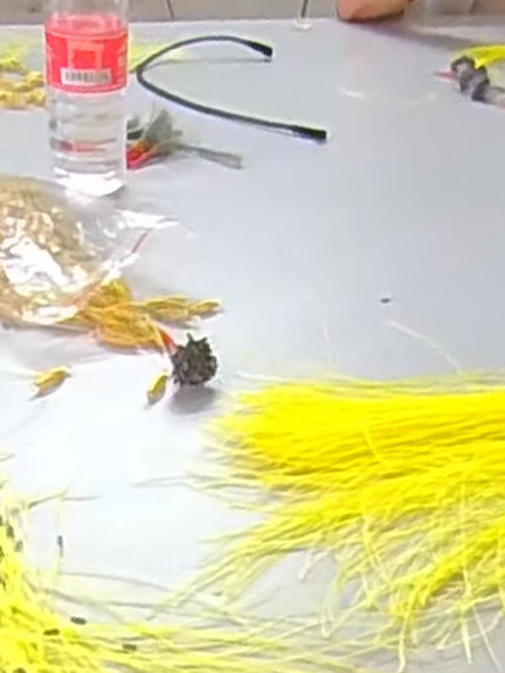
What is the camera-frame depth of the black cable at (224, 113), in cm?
102.2
